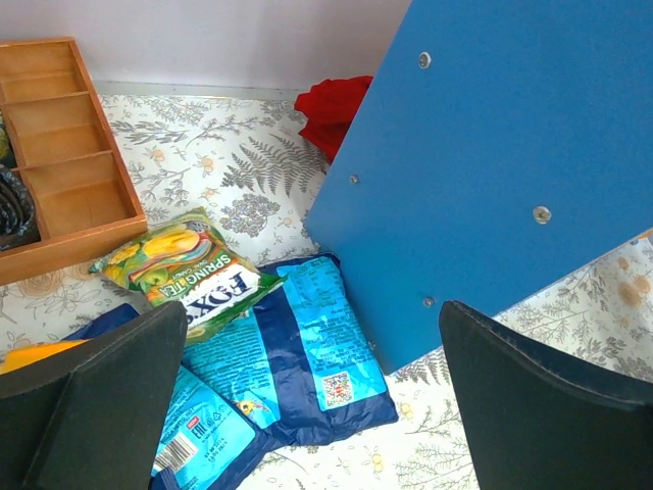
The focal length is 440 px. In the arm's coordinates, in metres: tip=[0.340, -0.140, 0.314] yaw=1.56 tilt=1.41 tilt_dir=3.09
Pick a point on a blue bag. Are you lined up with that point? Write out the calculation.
Blue bag: at (288, 362)
Going straight down, the gripper lands at: (228, 424)
Error right in the picture ≈ 0.047 m
Error up in the picture ≈ 0.055 m
Picture right, in the arm's axes = (cos(yaw), sin(yaw)) = (cos(1.56), sin(1.56)) = (0.011, 1.000)
Picture up, in the arm's axes = (-sin(yaw), cos(yaw)) = (-1.000, 0.011)
Move = error right · picture right + error up · picture up = 0.047 · (0.011, 1.000) + 0.055 · (-1.000, 0.011) = (-0.054, 0.048) m
Goal = tip + move = (0.340, -0.140) + (-0.054, 0.048) = (0.286, -0.092) m
Distance to move = √((-0.054)² + 0.048²) = 0.072 m
Lined up (within 0.02 m)? 0.072 ≥ 0.02, so no
